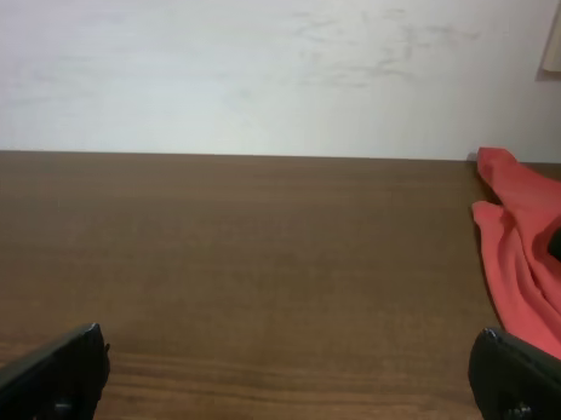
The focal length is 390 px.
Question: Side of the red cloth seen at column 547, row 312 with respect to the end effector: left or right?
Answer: Right.

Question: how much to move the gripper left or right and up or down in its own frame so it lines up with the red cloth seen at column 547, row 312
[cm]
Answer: Right 21 cm and down 15 cm.

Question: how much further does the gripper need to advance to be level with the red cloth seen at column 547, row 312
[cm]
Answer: 18 cm.

